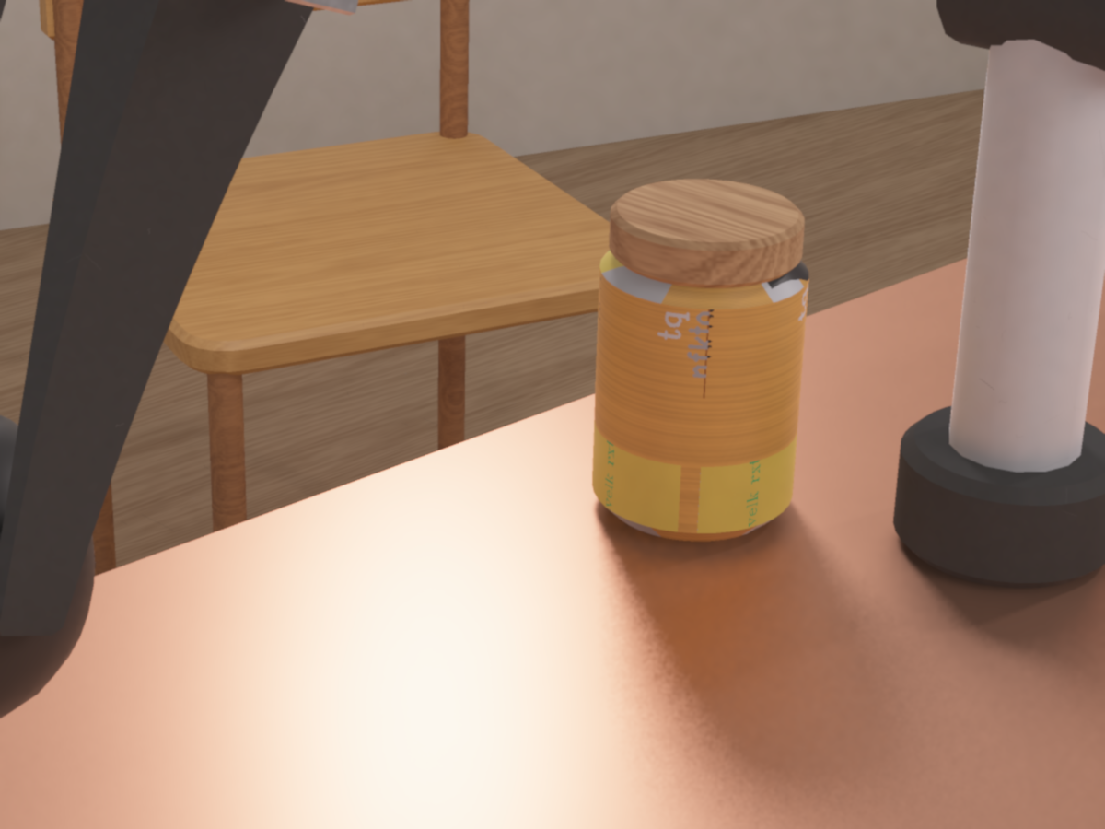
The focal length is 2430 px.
What is the depth value of the jar seen at (699, 358), in millimeters? -> 747 mm
From where the camera stands, is the spot at (1033, 251) or the spot at (475, 326) closer? -> the spot at (1033, 251)
How far is the jar seen at (699, 358) from the spot at (971, 147), in millimeters? -> 3170 mm
What distance is the spot at (761, 515) from the camera at, in millimeters? -> 777 mm
Which one's further back, the spot at (138, 179) or the spot at (971, 147)? -> the spot at (971, 147)
Which is nearer to us in this shot, the spot at (1042, 230) or the spot at (480, 54)? -> the spot at (1042, 230)
Using depth, how far is the spot at (761, 515) from the spot at (475, 326), in millimeters? -> 1242 mm
